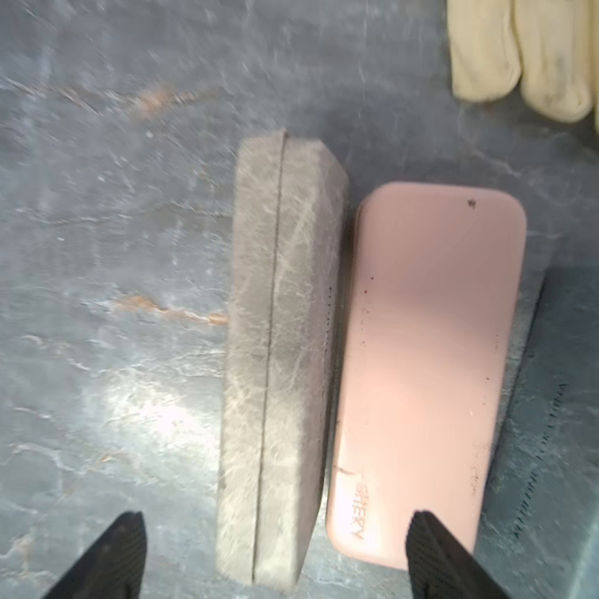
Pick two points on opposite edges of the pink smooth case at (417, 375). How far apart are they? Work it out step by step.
Real size ≈ 6.6 cm
Edges: (343, 368), (500, 384)
Size in the image = √((500 − 343)² + (384 − 368)²) = 158 px
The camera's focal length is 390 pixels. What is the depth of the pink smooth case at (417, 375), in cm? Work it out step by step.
Depth = focal length × real size ÷ size in the image = 390 × 6.6 ÷ 158 = 16.3 cm
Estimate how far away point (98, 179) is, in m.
0.209
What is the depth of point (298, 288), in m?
0.135
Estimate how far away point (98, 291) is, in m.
0.216
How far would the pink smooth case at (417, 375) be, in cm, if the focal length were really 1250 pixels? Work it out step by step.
Depth = focal length × real size ÷ size in the image = 1250 × 6.6 ÷ 158 = 52.2 cm
